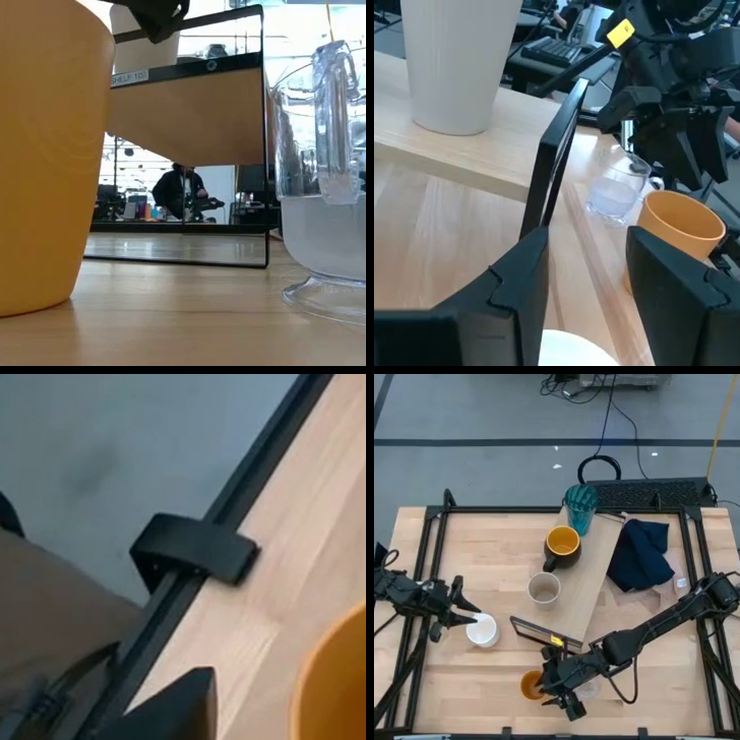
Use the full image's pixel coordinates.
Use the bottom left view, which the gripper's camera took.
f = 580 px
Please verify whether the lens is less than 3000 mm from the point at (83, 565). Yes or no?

yes

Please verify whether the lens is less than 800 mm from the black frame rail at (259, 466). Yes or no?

yes

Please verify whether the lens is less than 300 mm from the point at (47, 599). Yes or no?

no

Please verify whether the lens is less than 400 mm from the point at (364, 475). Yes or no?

yes

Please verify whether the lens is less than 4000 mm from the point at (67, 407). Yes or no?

yes

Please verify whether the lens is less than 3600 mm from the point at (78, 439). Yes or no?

yes

